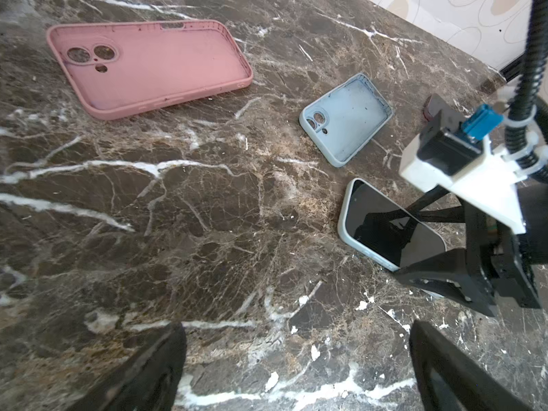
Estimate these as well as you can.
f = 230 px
Q: Getting the pink case at pixel (176, 62) to the light blue phone case at pixel (341, 120) means moving it which way on screen, right or left?
A: right
Q: Can you tell me whether moving the gripper 4.8 in forward would leave its fingertips short of the pink case at pixel (176, 62)? Return a boolean.
A: true
Q: Considering only vertical motion in the image, which direction moves the gripper away from the light blue phone case at pixel (341, 120)?
A: down
